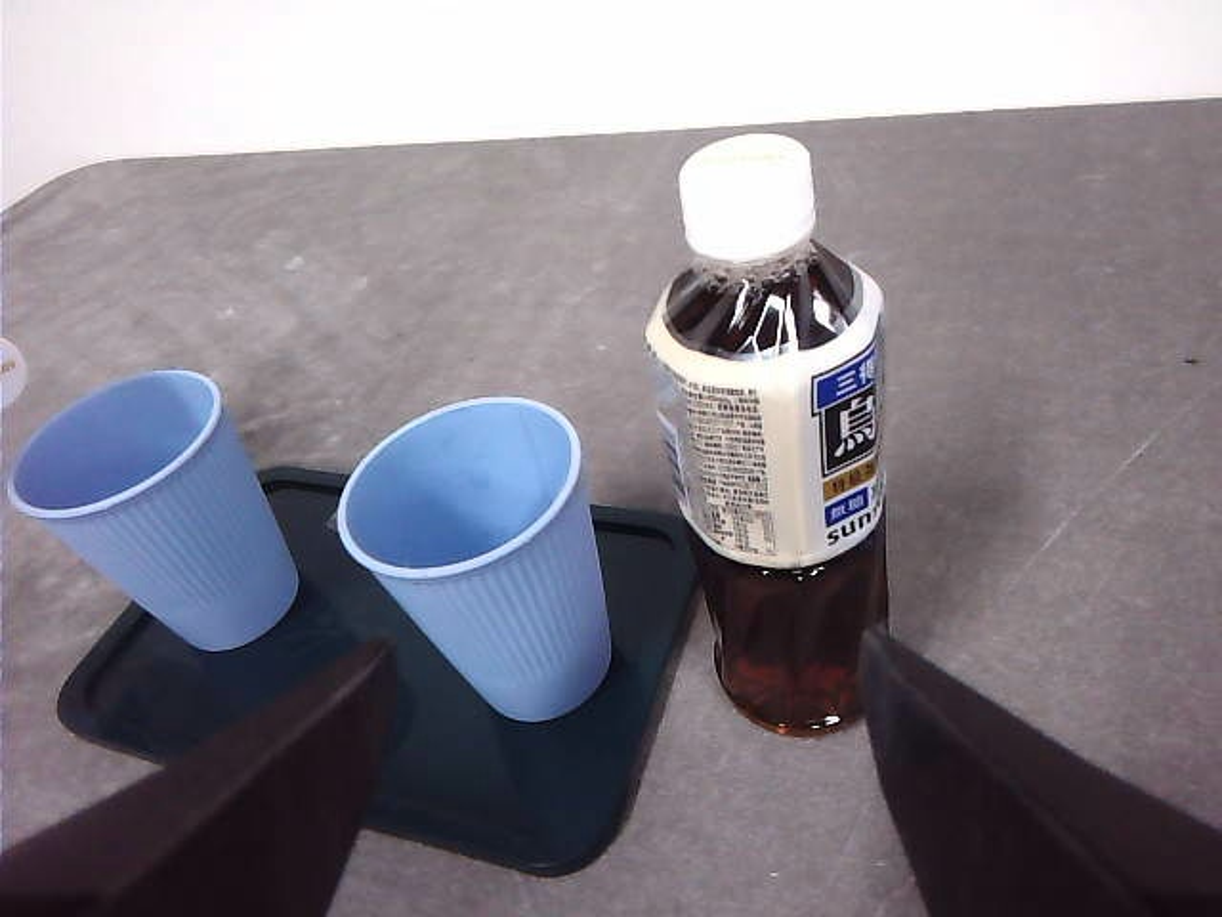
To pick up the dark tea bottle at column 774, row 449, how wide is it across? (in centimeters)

It's about 6 cm across.

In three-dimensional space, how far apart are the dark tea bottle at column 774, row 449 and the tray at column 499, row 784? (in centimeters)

They're about 18 cm apart.

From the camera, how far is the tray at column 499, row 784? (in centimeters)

Roughly 32 cm.

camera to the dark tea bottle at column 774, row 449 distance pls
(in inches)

I'd estimate 8 in.

